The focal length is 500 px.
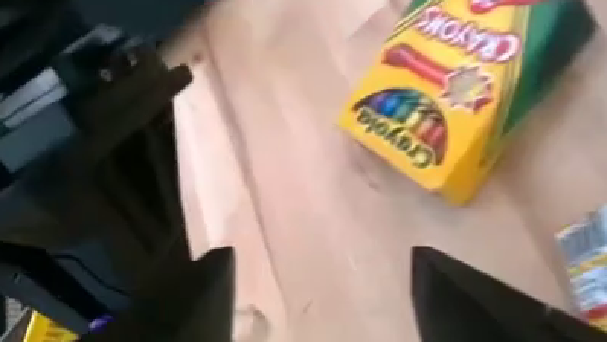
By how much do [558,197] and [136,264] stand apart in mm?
168

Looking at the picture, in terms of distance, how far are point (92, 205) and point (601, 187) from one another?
0.18 metres

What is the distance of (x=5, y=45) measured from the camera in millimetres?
85

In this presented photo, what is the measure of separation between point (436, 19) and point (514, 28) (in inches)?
1.51

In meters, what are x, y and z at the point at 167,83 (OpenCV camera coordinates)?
(-0.033, -0.021, 0.117)

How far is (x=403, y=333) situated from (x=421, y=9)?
153mm

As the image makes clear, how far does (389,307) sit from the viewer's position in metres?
0.24

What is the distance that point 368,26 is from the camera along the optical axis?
29.7 cm

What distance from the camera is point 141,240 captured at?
0.12 m

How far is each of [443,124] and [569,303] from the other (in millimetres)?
86

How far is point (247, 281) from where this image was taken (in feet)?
0.99

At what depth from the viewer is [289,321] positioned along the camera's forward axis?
273mm

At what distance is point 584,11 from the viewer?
0.661 feet

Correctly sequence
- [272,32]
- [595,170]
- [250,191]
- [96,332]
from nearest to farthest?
[96,332] → [595,170] → [250,191] → [272,32]

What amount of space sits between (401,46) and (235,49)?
0.560 ft

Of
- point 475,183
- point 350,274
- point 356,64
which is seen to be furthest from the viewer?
point 356,64

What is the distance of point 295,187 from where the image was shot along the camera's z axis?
0.30 meters

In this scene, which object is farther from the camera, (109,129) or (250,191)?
(250,191)

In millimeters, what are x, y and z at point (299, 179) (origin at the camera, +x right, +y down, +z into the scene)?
(-3, 5, 298)

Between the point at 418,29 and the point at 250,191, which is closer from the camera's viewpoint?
the point at 418,29

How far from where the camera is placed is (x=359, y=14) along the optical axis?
0.998 ft

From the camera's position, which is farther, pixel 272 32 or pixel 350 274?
pixel 272 32

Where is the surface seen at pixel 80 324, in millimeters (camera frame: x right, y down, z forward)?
(-59, 40, 126)
